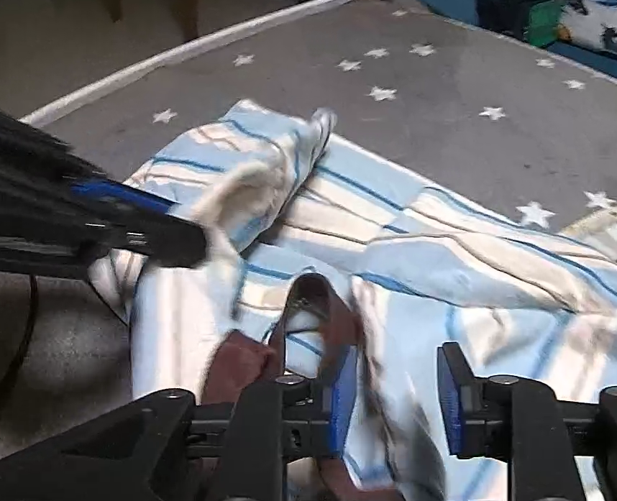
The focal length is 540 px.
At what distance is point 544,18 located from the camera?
1.307 meters

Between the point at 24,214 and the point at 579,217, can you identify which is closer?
the point at 24,214

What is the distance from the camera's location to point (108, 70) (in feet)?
6.973

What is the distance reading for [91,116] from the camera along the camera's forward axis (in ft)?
1.519

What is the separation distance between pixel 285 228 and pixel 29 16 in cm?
340.9

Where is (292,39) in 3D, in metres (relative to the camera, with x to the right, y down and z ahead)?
(-0.024, -0.238, 0.578)

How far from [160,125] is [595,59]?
1364 millimetres

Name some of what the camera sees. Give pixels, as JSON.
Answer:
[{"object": "brown garment", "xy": [247, 357]}]

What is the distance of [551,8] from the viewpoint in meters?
1.337

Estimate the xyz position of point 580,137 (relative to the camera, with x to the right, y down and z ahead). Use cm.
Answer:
(23.4, -9.8, 41.6)

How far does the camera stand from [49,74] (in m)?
2.141

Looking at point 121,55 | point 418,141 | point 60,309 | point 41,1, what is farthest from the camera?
point 41,1

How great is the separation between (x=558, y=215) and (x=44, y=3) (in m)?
3.691

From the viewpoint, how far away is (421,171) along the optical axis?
38.0 cm

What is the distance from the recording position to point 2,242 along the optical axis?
154mm

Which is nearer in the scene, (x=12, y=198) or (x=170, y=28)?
(x=12, y=198)

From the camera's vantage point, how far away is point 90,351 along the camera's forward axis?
27.3 centimetres

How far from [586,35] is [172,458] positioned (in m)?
1.676
